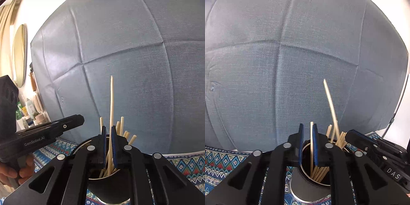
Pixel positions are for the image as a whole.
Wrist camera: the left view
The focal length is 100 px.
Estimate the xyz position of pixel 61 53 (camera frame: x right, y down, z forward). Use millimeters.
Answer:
(-143, -167, 281)

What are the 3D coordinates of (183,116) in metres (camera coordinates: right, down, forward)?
(0.188, 0.032, 0.166)

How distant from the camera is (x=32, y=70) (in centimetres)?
44.2

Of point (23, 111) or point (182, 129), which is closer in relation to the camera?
point (182, 129)

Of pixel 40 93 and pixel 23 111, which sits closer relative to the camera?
pixel 40 93

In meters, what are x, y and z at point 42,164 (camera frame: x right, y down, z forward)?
(-0.283, 0.283, 0.313)

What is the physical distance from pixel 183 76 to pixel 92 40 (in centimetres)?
22.9

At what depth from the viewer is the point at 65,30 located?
0.786ft

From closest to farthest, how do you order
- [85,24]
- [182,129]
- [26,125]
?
[182,129], [85,24], [26,125]

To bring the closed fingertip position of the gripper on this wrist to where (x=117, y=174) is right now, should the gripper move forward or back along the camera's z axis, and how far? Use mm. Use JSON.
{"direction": "back", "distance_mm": 27}

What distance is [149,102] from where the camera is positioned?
0.201 meters

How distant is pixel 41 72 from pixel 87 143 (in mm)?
408

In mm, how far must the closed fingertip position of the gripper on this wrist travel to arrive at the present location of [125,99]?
121

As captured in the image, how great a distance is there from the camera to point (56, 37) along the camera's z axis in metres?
0.268

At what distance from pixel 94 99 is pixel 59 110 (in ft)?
0.704

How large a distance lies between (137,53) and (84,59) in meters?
0.140

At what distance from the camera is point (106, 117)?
0.278 metres

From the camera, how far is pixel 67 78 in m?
0.301

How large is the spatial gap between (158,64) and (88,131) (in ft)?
1.024

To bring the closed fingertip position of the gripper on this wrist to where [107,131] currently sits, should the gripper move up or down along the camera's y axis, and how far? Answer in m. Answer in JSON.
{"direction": "down", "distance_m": 0.052}

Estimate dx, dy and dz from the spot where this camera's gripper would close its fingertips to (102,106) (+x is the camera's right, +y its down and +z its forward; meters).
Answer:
(-0.005, -0.029, 0.142)

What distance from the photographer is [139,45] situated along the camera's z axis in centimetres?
16.6

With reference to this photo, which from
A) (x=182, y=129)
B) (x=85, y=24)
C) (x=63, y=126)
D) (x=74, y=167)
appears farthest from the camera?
(x=85, y=24)

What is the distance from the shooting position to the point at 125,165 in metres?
0.064

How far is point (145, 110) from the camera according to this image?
21.2 centimetres

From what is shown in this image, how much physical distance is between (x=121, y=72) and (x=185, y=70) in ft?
0.477

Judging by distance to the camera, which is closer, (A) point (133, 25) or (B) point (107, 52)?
(A) point (133, 25)
